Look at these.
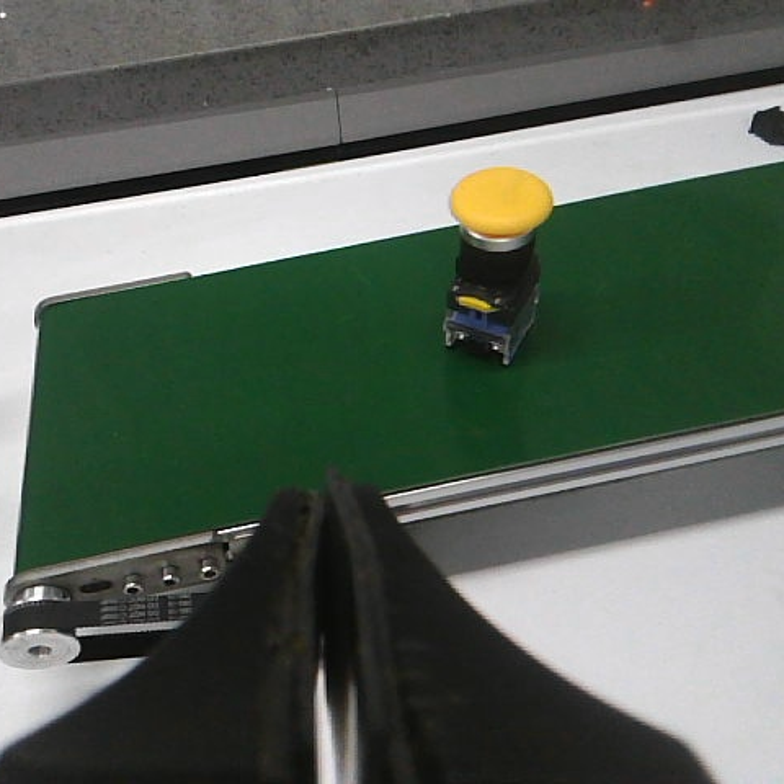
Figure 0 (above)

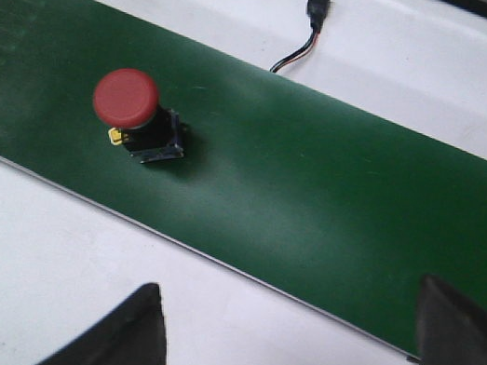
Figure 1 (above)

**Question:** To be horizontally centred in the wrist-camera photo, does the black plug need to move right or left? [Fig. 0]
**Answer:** left

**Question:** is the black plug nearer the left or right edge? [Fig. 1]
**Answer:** right

